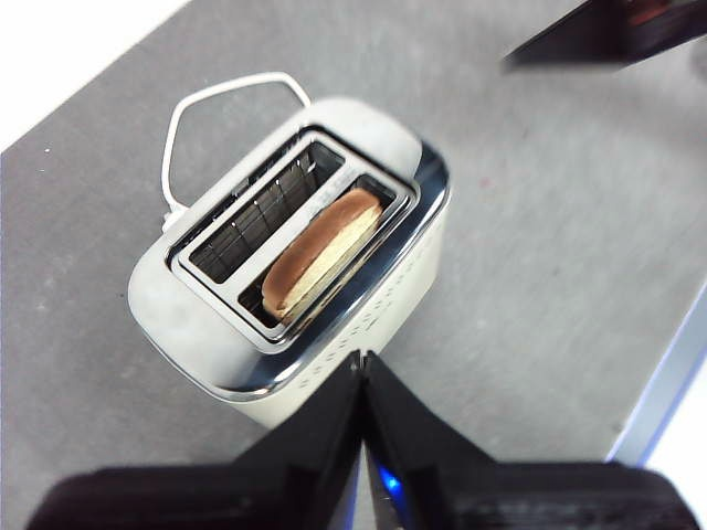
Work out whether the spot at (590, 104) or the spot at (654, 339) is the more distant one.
the spot at (590, 104)

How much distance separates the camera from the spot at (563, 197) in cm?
58.3 centimeters

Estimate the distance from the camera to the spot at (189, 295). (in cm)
35.4 centimeters

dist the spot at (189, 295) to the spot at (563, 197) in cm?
43.4 centimeters

